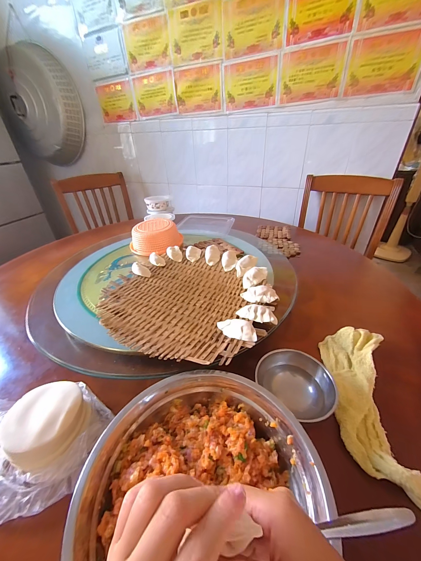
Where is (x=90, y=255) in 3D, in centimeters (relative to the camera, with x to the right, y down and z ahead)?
(-38.6, -8.2, 72.0)

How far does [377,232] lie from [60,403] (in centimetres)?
139.4

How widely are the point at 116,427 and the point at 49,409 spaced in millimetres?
92

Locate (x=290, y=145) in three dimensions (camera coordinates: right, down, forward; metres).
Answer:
(0.413, -0.695, 1.155)

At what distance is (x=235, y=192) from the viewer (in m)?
1.37

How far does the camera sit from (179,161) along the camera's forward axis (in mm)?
1395

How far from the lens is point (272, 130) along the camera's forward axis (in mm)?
1143

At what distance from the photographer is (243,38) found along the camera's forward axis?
3.274 feet

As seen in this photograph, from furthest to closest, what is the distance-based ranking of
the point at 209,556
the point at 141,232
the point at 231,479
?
the point at 141,232 → the point at 231,479 → the point at 209,556

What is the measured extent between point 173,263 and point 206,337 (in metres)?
0.30

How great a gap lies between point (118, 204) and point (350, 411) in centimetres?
162.2

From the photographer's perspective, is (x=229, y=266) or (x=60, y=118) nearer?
(x=229, y=266)

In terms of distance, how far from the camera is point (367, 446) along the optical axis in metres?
0.29

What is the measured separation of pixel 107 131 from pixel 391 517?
1.94 meters

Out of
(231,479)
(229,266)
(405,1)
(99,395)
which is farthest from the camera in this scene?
(405,1)

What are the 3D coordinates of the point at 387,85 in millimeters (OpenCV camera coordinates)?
(723, -797, 915)

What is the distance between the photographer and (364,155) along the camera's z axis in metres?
1.06

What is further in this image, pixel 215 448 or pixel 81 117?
pixel 81 117

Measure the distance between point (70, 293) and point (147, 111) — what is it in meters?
1.27

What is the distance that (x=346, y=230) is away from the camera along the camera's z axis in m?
1.19

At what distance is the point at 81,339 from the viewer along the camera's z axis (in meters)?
0.42

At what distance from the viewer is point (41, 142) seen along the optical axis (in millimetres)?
1491

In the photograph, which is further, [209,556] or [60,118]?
[60,118]
